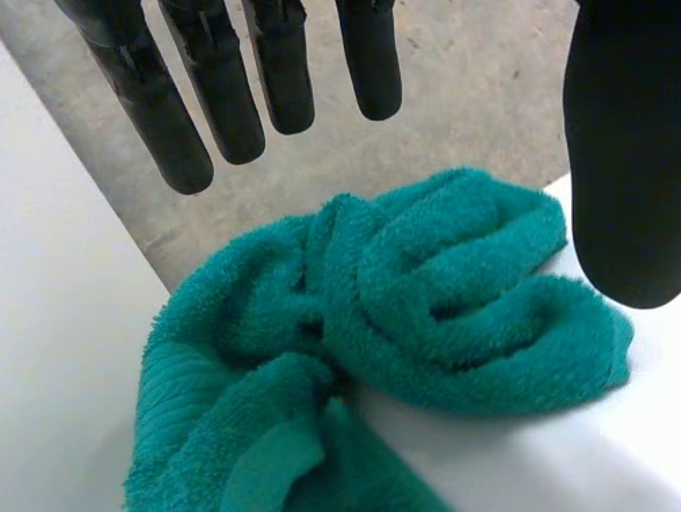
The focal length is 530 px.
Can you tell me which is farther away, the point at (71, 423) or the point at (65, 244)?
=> the point at (65, 244)
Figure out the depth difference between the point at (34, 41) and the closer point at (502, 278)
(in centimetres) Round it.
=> 21 cm
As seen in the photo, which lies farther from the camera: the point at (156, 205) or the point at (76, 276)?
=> the point at (156, 205)
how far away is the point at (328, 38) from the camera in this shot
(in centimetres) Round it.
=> 45 cm
